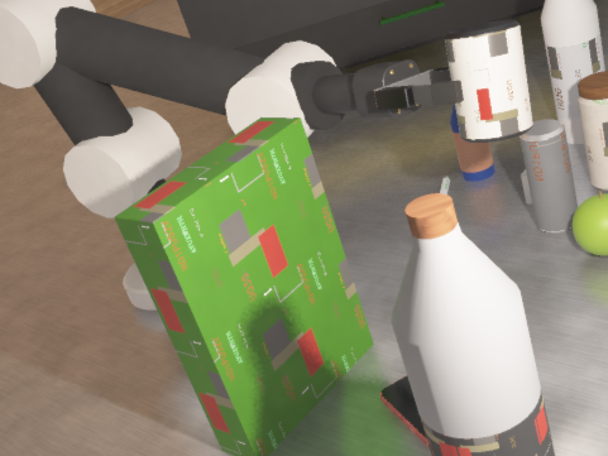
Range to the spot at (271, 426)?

approximately 84.5 centimeters

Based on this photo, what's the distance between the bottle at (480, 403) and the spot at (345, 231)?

approximately 68.2 centimeters

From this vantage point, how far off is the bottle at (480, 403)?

approximately 54.7 centimeters

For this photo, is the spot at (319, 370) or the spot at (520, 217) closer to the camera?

the spot at (319, 370)

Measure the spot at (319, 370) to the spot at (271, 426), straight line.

approximately 8.2 centimeters

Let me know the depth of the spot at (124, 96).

approximately 225.5 centimeters

